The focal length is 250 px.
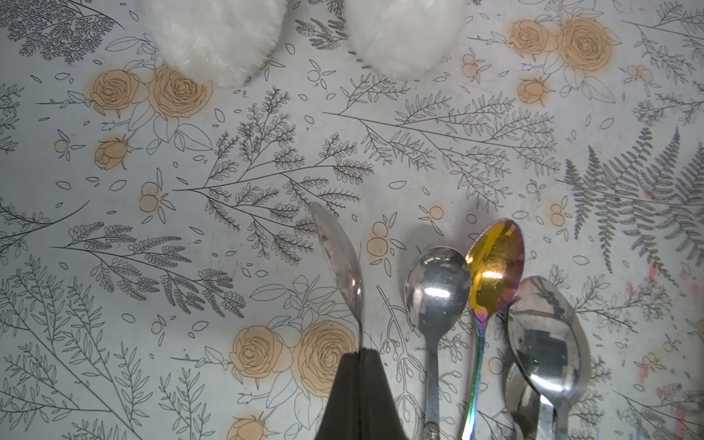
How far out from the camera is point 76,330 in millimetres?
135

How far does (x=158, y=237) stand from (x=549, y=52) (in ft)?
0.92

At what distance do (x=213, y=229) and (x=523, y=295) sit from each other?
0.19 metres

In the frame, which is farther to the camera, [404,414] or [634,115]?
[634,115]

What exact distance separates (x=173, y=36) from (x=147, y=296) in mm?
129

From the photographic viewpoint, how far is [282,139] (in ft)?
0.51

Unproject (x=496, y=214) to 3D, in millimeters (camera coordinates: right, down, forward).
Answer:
(88, -4, 156)

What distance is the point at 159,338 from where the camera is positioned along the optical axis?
137mm

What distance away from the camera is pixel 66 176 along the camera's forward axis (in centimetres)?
14.6

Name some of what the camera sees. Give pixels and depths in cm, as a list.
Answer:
- large spoon [545, 339]: 14.0 cm
- round-bowled spoon [435, 289]: 13.5 cm
- gold spoon [495, 263]: 13.4 cm
- table [151, 228]: 14.5 cm

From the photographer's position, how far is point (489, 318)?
0.471 ft

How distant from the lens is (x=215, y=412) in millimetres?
133

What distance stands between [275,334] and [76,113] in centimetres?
17.5

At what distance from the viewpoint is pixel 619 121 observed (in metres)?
0.17

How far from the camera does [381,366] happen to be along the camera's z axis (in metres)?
0.09

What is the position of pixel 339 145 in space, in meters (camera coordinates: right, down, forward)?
(-0.011, -0.045, 0.157)

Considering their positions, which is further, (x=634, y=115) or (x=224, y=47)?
(x=634, y=115)

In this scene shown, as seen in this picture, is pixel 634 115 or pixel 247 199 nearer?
pixel 247 199
